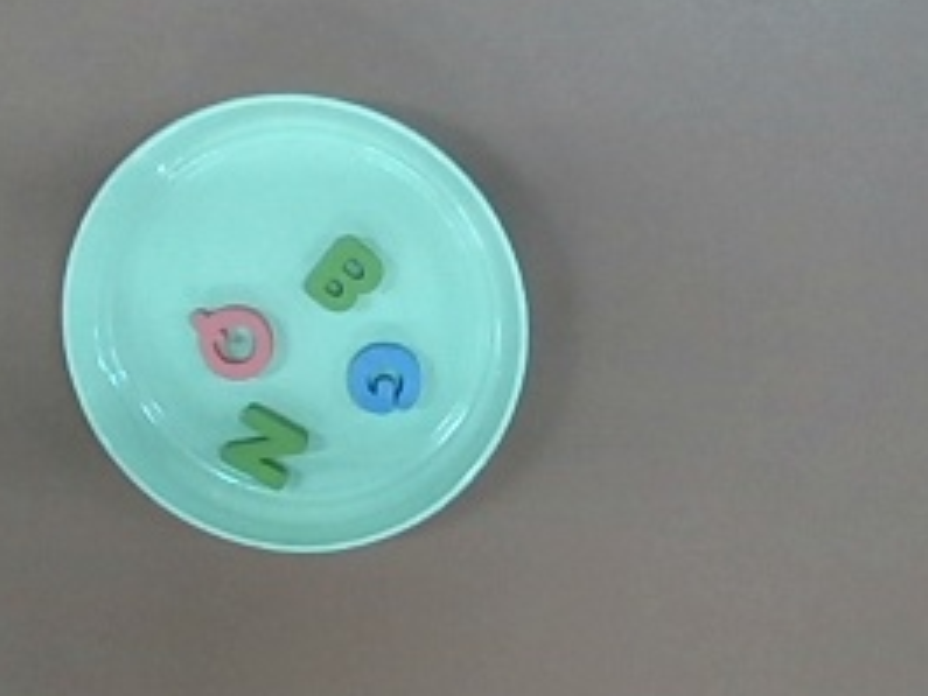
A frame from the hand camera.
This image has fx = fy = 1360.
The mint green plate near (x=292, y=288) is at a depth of 59.2 centimetres.
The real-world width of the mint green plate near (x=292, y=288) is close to 19.7 centimetres.
